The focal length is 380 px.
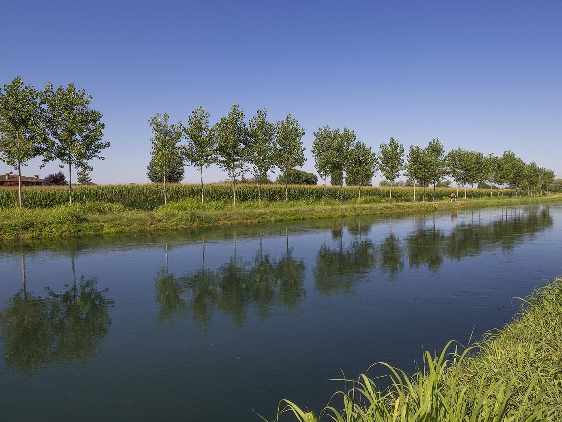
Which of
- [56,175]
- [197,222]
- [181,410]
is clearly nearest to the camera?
[181,410]

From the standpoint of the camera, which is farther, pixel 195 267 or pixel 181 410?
pixel 195 267

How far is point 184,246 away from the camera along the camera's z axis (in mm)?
15911

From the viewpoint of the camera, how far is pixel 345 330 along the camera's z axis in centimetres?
644

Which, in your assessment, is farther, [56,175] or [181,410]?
[56,175]

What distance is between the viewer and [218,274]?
10.9m

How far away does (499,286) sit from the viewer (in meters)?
8.79

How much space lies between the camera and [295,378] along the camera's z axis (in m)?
4.88

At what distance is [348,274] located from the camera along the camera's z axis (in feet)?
34.7

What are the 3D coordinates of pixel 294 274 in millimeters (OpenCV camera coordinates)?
(415, 1790, 10799)

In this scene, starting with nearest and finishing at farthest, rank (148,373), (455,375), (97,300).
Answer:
(455,375) → (148,373) → (97,300)

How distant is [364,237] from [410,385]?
15.8m

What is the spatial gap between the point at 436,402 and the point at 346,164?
36345mm

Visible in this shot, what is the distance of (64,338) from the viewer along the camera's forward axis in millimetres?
6687

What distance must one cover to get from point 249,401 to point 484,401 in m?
2.86

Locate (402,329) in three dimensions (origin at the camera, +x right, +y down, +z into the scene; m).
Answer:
(2.09, 2.02, 6.30)

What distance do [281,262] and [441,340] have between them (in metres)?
7.17

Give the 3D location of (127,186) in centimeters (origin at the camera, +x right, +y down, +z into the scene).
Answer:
(-1276, -209, 3343)

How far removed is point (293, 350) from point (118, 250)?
441 inches

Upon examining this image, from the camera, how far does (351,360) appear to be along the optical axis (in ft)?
17.4

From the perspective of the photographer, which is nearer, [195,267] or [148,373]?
[148,373]

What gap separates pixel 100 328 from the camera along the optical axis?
7.08 metres

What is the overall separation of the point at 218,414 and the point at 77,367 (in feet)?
8.28
